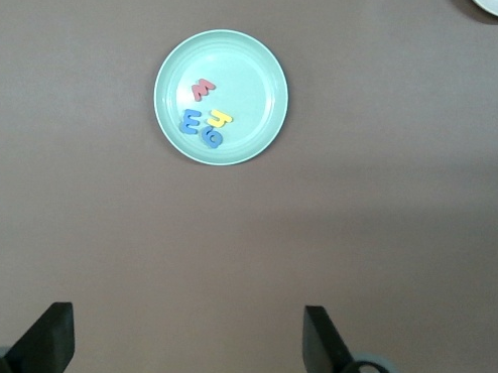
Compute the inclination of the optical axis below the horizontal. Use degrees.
80
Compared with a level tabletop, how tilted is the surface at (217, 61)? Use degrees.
1
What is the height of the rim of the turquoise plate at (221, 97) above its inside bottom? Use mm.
20
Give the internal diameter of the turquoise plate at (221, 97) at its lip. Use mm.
188
